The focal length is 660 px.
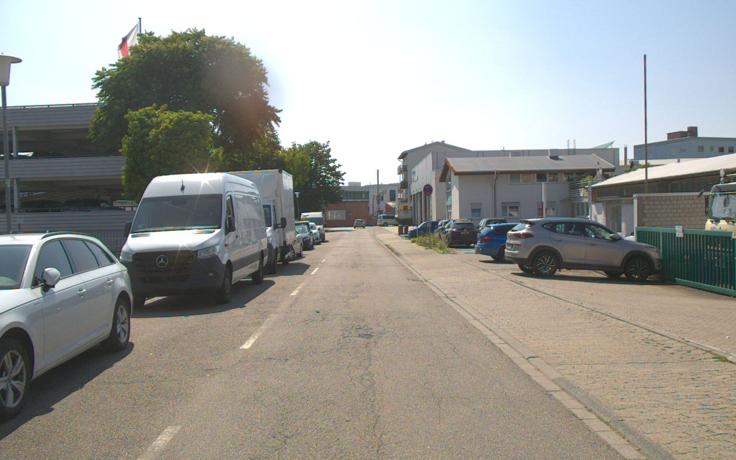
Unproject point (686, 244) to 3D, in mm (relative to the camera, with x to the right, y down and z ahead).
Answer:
(8741, 386, 17916)

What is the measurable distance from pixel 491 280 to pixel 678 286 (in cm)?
491

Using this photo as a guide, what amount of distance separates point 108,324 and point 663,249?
1640cm

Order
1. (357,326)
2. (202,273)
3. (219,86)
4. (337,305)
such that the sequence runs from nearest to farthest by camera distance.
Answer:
1. (357,326)
2. (202,273)
3. (337,305)
4. (219,86)

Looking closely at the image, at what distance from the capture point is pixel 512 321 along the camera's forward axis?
1048 cm

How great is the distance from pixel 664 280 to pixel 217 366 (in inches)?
587

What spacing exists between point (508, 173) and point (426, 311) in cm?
4679

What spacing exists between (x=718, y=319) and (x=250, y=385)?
842 cm

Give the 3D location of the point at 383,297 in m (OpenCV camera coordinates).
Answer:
(0.33, 1.43, 14.46)

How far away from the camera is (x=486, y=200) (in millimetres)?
57170

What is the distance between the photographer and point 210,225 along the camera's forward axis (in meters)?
13.3

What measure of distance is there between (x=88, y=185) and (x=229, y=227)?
3505cm

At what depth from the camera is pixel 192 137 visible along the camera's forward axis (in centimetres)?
2301

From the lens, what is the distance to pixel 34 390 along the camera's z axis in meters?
5.69

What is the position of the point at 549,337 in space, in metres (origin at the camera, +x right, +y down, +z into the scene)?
(2.51, 1.41, 9.03)

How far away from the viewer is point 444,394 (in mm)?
6374

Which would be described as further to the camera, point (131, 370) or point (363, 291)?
point (363, 291)

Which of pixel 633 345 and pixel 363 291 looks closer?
pixel 633 345

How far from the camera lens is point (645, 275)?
18.6 m

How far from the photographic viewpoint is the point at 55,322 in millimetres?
6141

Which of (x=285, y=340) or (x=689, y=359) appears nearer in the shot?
(x=689, y=359)

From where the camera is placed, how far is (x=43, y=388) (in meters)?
5.90

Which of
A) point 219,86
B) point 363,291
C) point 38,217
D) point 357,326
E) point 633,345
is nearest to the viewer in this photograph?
point 633,345
